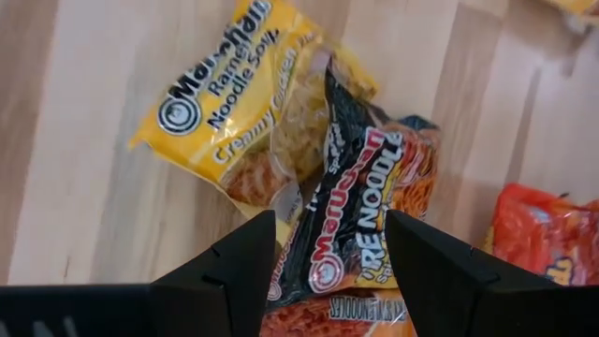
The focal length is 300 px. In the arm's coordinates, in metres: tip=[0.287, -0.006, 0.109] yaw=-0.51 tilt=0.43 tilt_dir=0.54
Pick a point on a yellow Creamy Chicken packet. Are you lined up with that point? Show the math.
Yellow Creamy Chicken packet: at (236, 124)
Spot straight below the gripper: (290, 205)
Gap right in the picture ≈ -0.034 m
Gap up in the picture ≈ 0.048 m
Picture right, in the arm's axes = (cos(yaw), sin(yaw)) = (cos(-0.51), sin(-0.51)) = (0.873, -0.488)
Picture up, in the arm's axes = (-sin(yaw), cos(yaw)) = (0.488, 0.873)
Move = gap right * picture right + gap up * picture up = -0.034 * (0.873, -0.488) + 0.048 * (0.488, 0.873) = (-0.006, 0.058) m
Target = tip + move = (0.287, -0.006) + (-0.006, 0.058) = (0.281, 0.052) m
Length of the move = sqrt((-0.006)^2 + 0.058^2) = 0.058 m
Lined up (within 0.02 m)? 0.058 >= 0.02, so no
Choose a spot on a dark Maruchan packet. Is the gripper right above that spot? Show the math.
Dark Maruchan packet: at (379, 176)
Spot straight below the gripper: (290, 205)
Gap right in the picture ≈ 0.053 m
Gap up in the picture ≈ 0.017 m
Picture right, in the arm's axes = (cos(yaw), sin(yaw)) = (cos(-0.51), sin(-0.51)) = (0.873, -0.488)
Picture up, in the arm's axes = (-sin(yaw), cos(yaw)) = (0.488, 0.873)
Move = gap right * picture right + gap up * picture up = 0.053 * (0.873, -0.488) + 0.017 * (0.488, 0.873) = (0.055, -0.011) m
Target = tip + move = (0.287, -0.006) + (0.055, -0.011) = (0.342, -0.017) m
Length of the move = sqrt(0.055^2 + (-0.011)^2) = 0.056 m
Lined up (within 0.02 m)? 0.056 >= 0.02, so no
